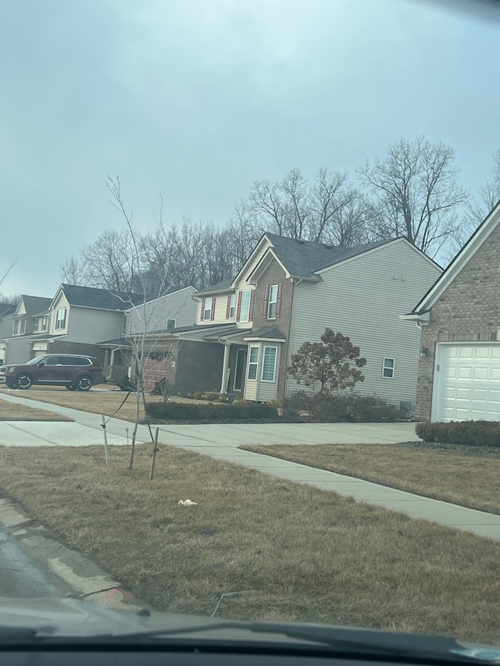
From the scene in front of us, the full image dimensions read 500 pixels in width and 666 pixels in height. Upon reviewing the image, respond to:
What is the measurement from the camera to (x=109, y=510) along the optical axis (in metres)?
7.16

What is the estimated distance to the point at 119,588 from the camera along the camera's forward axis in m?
5.01

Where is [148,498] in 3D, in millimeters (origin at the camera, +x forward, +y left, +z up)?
(7695, 1159, -1898)

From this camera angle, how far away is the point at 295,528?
6527 millimetres

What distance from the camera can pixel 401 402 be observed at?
28219 mm

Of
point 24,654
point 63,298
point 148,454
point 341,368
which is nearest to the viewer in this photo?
point 24,654

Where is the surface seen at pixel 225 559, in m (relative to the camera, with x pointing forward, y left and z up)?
(5.55, 0.20, -1.87)

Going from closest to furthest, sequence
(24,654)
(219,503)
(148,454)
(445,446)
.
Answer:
(24,654) < (219,503) < (148,454) < (445,446)

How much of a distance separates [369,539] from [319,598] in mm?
1582

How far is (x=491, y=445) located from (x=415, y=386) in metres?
17.6

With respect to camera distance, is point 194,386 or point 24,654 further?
point 194,386

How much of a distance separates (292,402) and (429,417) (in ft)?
15.0

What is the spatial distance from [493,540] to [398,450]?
723cm

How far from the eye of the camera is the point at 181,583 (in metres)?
5.02

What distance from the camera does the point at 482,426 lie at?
14.6 metres

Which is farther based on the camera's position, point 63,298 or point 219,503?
point 63,298

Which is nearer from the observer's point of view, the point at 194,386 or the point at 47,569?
the point at 47,569

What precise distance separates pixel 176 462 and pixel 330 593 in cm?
579

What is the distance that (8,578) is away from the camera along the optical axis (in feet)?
17.4

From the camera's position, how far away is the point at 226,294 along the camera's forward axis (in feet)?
120

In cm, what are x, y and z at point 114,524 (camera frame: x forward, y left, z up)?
(663, 134, -189)

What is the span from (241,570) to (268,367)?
23.5 m

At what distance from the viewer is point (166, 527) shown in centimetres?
649
